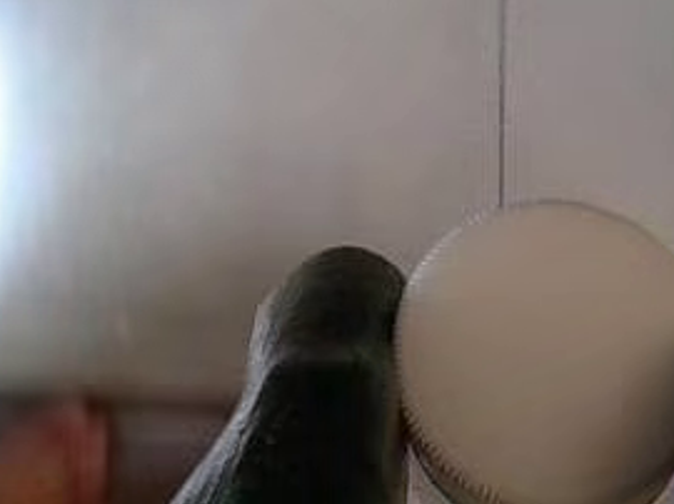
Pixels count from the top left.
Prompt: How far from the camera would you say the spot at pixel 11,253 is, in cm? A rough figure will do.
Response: Approximately 79 cm.

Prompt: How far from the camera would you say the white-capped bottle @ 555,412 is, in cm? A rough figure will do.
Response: Approximately 8 cm.

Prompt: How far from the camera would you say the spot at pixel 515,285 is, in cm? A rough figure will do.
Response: Approximately 9 cm.

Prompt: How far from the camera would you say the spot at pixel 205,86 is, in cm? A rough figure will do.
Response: Approximately 71 cm.

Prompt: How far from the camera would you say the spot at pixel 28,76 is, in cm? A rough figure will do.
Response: Approximately 76 cm.

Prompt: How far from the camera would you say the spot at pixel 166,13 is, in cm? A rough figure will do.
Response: Approximately 71 cm.

